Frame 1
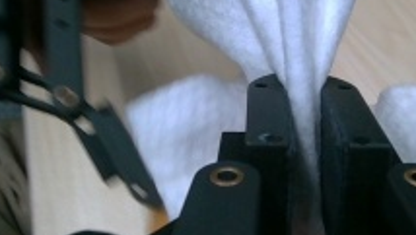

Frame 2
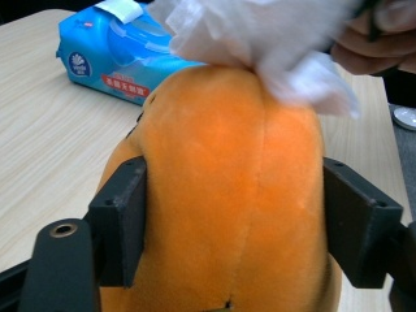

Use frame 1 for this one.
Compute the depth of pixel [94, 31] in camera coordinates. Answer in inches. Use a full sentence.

The distance between the lens and pixel [94, 31] is 7.8 inches.

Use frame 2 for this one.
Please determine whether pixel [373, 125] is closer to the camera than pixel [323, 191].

no

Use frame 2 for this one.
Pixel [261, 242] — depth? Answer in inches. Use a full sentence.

The distance from the camera to pixel [261, 242] is 3.0 inches.

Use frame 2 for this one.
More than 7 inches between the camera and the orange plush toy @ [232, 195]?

no

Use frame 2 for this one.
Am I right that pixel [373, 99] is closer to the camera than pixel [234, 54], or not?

no

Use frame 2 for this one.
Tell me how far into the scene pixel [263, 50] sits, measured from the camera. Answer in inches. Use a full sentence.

Relative to the camera, pixel [263, 50] sits at a depth of 3.8 inches.

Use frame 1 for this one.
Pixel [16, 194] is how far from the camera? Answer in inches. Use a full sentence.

The camera is separated from pixel [16, 194] by 13.4 inches.

